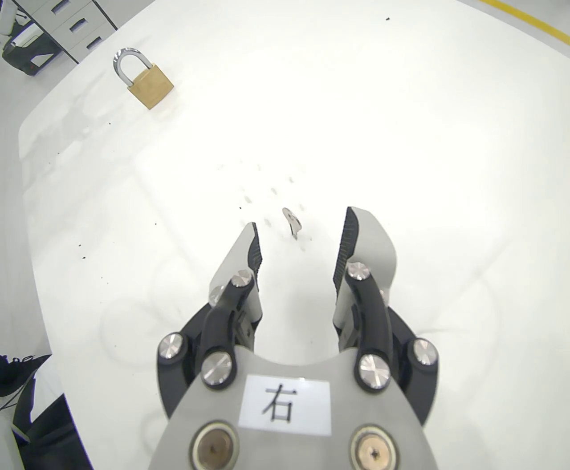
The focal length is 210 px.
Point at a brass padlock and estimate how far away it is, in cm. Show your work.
Pixel: (149, 85)
Endpoints: (127, 88), (152, 63)
Size in the image = sqrt((152 - 127)^2 + (88 - 63)^2) = 35 px
Actual size ≈ 4.2 cm
Distance from the camera = focal length * actual size / size in the image = 210 * 4.2 / 35 = 25.2 cm
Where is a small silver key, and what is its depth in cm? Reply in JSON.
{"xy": [292, 221], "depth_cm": 17.2}
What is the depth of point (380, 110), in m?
0.185
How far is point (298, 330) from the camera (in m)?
0.149
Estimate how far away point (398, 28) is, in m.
0.209
